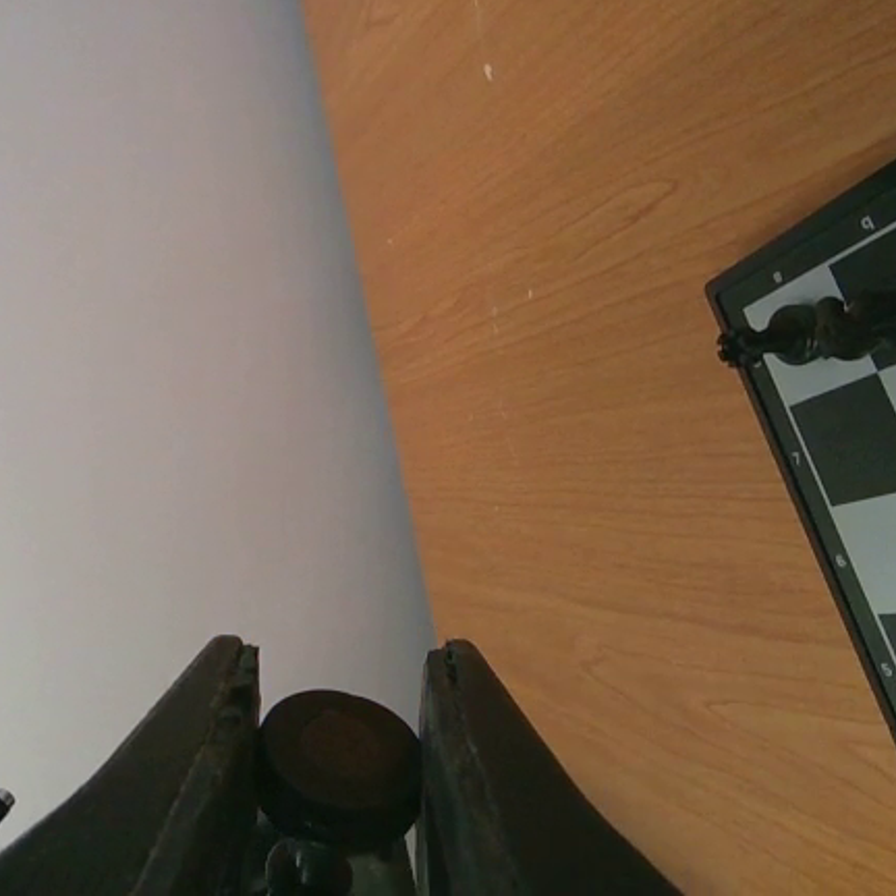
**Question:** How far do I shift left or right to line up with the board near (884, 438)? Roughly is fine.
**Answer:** 144 millimeters to the right

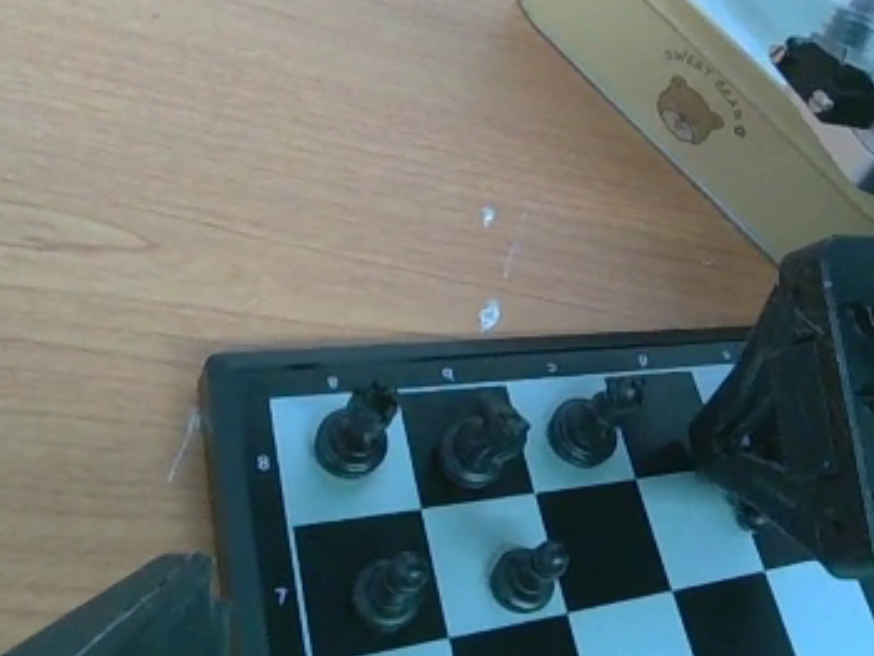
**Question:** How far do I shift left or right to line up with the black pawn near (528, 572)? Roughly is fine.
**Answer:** 14 millimeters to the left

